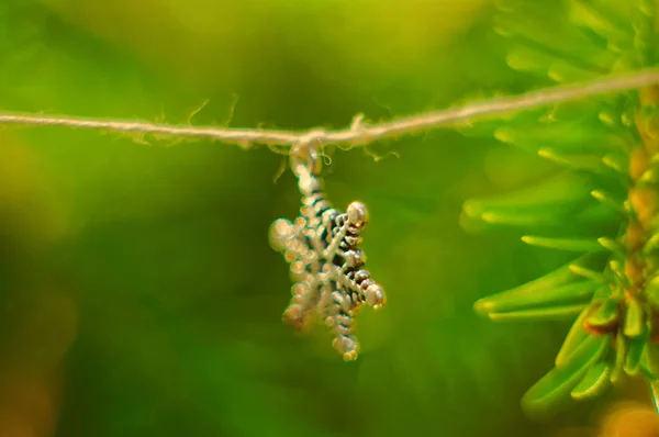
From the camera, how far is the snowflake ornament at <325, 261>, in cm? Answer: Maybe 10.1 centimetres.
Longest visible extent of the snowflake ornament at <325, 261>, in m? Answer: Roughly 0.023 metres.
